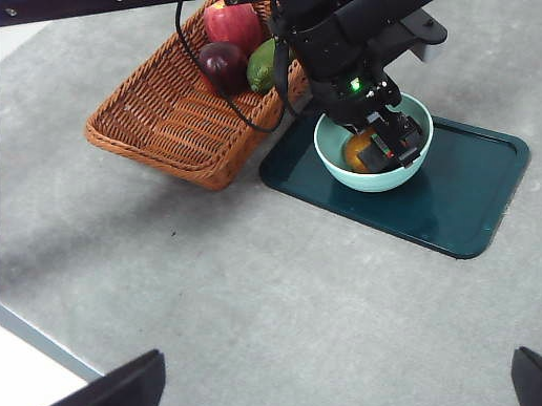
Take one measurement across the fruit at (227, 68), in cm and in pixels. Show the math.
Actual span ≈ 5.0 cm
Opposite edges: (203, 68), (246, 68)
Span in pixels = 246 - 203 = 43 px
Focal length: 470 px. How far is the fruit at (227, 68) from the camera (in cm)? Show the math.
Distance = focal length × actual span / span in pixels = 470 × 5.0 / 43 = 54.7 cm
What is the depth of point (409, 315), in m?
0.429
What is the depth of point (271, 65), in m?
0.553
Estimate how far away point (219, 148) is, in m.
0.557
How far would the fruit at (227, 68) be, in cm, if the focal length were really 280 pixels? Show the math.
Distance = focal length × actual span / span in pixels = 280 × 5.0 / 43 = 32.6 cm
